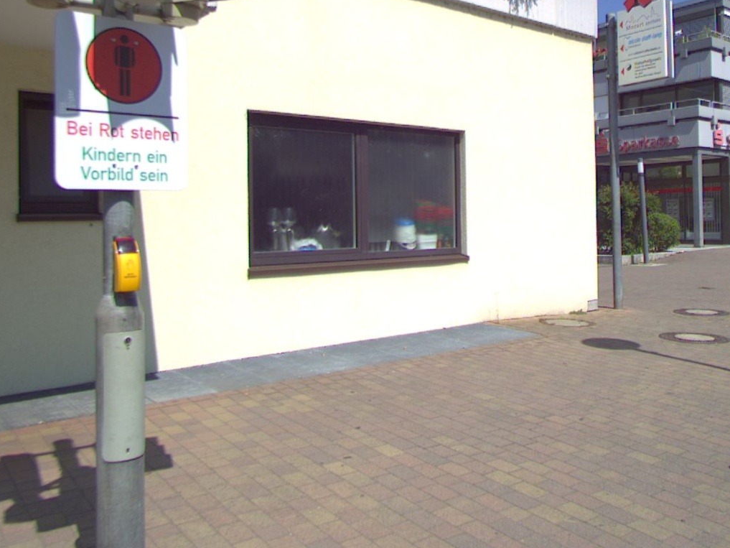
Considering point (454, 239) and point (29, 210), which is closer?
point (29, 210)

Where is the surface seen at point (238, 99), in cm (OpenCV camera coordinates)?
(-121, -162, 687)

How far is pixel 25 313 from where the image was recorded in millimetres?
5918

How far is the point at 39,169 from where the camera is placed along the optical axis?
6048mm

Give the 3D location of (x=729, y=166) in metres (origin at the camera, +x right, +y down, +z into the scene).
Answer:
(13.61, -3.81, 25.41)

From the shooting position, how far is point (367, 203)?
7.87 metres

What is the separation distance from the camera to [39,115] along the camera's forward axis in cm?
605

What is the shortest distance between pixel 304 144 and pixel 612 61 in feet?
17.8

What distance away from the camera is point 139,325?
6.44m

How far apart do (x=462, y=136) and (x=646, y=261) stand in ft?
45.3

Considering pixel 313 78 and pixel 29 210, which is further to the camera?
pixel 313 78

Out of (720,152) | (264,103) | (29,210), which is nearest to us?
(29,210)

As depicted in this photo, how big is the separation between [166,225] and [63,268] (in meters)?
0.91

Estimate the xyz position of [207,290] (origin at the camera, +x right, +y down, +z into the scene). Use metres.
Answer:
(-1.44, 0.13, 6.78)

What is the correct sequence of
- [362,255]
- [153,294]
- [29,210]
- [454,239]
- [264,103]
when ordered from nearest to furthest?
[29,210]
[153,294]
[264,103]
[362,255]
[454,239]

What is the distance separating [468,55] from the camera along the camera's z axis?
28.1 feet

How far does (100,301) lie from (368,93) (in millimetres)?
3434

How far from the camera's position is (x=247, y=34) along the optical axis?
6865mm

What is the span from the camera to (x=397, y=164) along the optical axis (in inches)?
324

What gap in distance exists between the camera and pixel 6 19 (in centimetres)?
499

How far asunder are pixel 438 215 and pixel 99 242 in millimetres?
4007

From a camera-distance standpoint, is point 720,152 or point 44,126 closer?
point 44,126

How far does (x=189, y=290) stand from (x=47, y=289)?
118cm
